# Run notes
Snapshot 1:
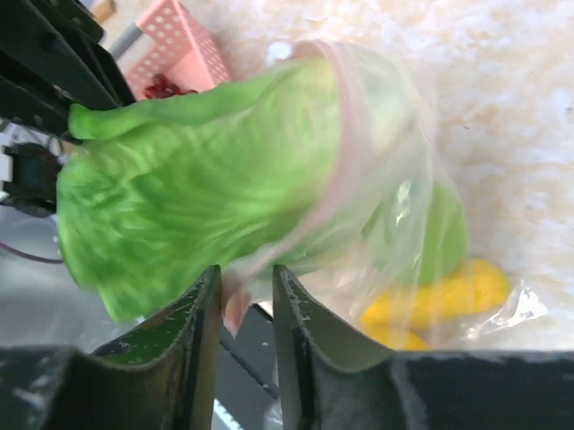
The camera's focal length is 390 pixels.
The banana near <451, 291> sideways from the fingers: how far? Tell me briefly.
Roughly 168mm to the right.
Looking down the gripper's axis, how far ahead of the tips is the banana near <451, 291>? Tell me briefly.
Approximately 82mm.
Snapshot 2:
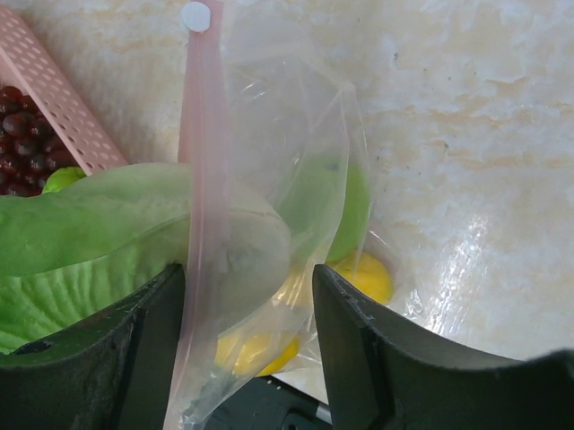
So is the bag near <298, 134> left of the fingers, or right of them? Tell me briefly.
Right, I think.
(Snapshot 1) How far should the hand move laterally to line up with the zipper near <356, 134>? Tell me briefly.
Looks like 44mm to the right.
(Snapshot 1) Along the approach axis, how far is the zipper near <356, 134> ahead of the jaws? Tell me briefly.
46mm from the fingertips.
